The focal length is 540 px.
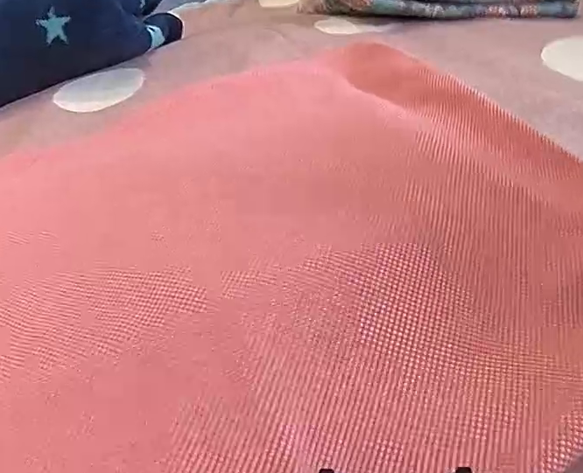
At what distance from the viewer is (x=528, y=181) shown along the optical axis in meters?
0.20

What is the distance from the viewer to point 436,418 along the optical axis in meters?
0.13

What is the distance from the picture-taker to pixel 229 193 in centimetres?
21.6

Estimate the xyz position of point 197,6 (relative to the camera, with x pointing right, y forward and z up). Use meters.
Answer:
(-0.172, 0.855, 0.396)

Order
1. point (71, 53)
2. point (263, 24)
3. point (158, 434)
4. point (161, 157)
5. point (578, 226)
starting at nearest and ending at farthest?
1. point (158, 434)
2. point (578, 226)
3. point (161, 157)
4. point (71, 53)
5. point (263, 24)

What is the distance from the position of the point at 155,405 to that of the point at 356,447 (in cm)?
5.7

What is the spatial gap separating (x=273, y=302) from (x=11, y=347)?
9.4 cm

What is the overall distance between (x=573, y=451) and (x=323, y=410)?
0.07m

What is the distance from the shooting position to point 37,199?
0.804 feet

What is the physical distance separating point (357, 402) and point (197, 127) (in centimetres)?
18.1

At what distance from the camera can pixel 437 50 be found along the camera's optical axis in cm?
34.9

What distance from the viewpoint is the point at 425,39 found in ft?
1.21

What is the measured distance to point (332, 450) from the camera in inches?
4.87

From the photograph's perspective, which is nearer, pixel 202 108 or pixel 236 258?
pixel 236 258

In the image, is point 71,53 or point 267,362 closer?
point 267,362

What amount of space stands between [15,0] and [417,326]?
14.65 inches

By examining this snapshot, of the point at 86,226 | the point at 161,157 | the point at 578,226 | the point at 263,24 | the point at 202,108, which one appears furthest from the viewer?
the point at 263,24

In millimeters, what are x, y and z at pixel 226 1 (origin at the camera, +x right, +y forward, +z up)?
(-124, 855, 403)

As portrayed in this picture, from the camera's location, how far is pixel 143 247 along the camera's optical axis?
0.645 ft

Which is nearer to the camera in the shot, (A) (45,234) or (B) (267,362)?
(B) (267,362)

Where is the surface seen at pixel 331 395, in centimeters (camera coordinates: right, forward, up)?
(1.0, 13.7, -4.2)

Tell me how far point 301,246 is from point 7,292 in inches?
4.63

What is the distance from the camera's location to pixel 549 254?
0.17m
